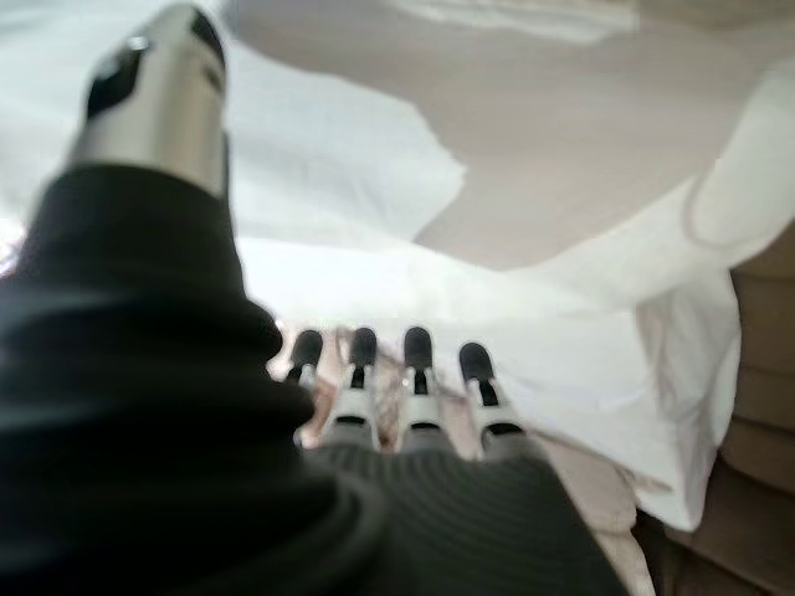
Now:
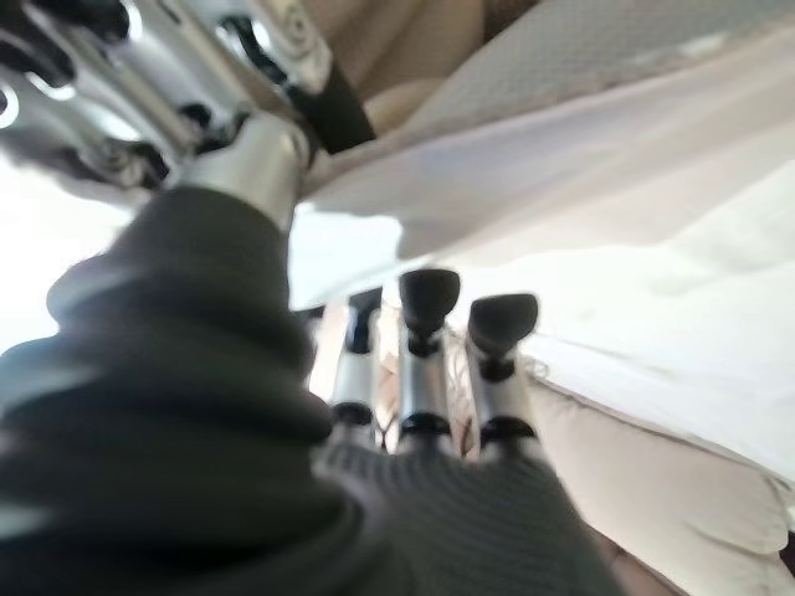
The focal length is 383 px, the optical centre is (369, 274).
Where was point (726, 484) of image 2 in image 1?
[585, 475]
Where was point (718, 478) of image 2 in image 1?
[579, 469]
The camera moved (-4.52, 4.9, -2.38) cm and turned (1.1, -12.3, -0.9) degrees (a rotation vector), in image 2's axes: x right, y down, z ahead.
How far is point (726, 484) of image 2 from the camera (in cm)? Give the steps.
In image 1: (585, 475)
Lens distortion: too large to triangulate
Depth: about 66.6 cm
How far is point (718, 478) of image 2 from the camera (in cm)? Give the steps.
In image 1: (579, 469)
Lens distortion: too large to triangulate
Depth: about 67.5 cm
